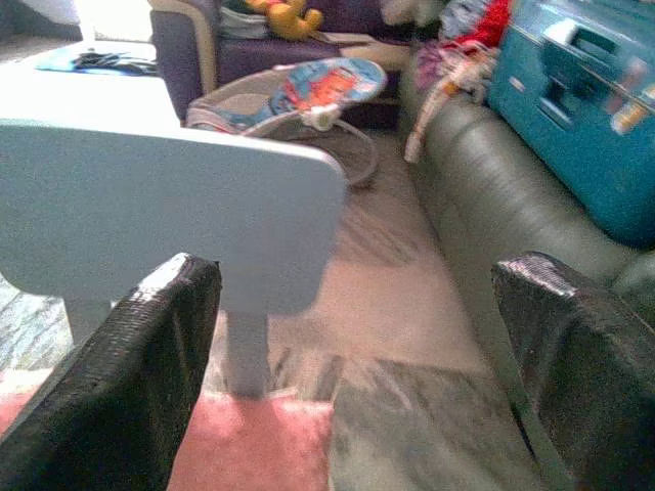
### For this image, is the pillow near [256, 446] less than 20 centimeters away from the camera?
no

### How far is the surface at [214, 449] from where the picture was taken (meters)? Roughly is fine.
about 0.40 meters

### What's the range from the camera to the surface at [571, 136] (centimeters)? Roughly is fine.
about 68 centimeters

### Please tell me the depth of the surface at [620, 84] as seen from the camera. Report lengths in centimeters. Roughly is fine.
about 58 centimeters

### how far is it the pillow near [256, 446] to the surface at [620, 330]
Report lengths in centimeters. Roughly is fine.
about 41 centimeters

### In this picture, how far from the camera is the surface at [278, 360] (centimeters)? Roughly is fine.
about 87 centimeters

